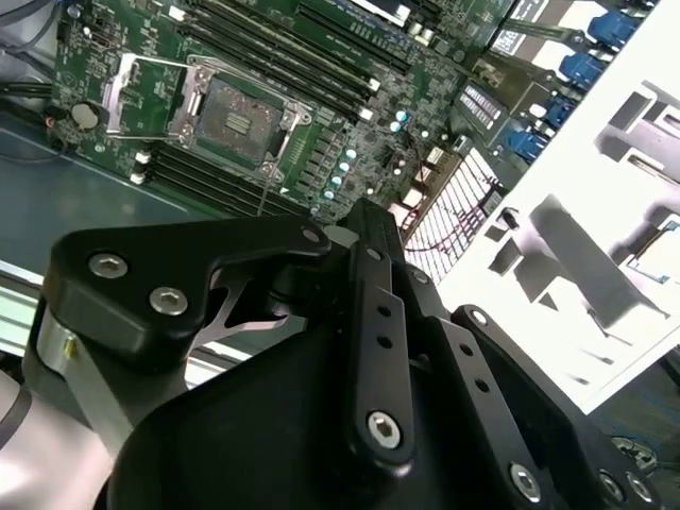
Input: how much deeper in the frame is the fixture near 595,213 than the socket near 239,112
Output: 51 millimeters
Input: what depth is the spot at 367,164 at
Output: 354 millimeters
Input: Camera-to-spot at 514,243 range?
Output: 382 millimeters
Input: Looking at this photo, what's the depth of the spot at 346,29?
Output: 300 millimeters
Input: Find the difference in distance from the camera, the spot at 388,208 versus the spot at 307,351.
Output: 255 millimeters
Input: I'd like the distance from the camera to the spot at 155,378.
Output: 74 millimeters
